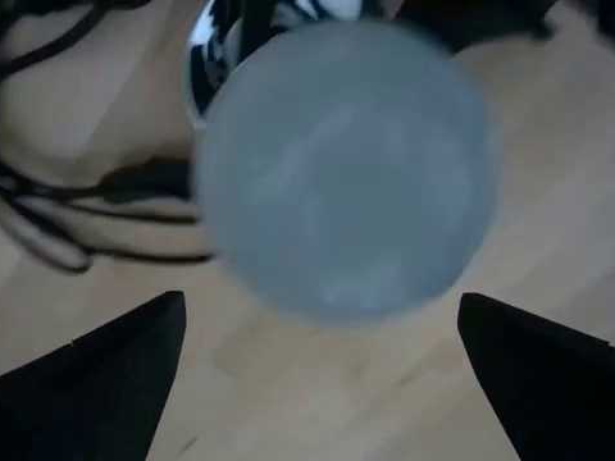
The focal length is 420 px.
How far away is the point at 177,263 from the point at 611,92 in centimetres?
25.3

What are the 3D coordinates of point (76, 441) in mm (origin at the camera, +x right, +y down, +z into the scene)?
(-34, 31, 58)

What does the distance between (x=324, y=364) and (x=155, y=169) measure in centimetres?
17.4

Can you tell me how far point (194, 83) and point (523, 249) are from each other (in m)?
0.22

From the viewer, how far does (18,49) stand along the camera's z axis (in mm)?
178

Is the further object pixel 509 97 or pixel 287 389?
pixel 287 389

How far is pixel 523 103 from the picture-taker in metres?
0.22

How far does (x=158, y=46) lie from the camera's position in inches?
7.33

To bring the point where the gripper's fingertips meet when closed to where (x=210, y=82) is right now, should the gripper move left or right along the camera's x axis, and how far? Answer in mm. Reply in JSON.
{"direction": "left", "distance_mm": 48}

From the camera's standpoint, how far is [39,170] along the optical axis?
8.00 inches

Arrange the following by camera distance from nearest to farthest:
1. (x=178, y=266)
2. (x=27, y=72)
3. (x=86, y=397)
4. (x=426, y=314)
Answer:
(x=86, y=397) → (x=27, y=72) → (x=178, y=266) → (x=426, y=314)

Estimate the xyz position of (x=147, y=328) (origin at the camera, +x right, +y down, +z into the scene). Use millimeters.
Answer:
(-32, 20, 81)

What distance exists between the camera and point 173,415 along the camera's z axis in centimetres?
29.2

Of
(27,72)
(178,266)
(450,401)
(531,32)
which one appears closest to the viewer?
(531,32)

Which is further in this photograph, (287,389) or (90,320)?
(287,389)

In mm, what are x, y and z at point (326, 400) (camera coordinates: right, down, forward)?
(13, 125, 306)

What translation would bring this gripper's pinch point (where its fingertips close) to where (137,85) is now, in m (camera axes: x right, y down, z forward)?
(-0.084, -0.088, 0.083)

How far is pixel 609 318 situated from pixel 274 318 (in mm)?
239

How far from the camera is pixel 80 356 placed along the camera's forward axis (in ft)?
0.22

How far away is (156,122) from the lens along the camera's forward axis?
7.93 inches

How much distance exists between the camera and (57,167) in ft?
0.67

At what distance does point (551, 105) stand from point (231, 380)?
25.5 cm

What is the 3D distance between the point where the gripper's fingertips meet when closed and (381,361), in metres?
0.21

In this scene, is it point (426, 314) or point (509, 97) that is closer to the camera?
point (509, 97)

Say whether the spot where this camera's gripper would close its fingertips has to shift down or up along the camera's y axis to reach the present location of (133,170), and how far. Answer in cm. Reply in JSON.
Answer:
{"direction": "up", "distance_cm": 5.0}

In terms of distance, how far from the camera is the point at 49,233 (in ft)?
0.71

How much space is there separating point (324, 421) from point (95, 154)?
0.25m
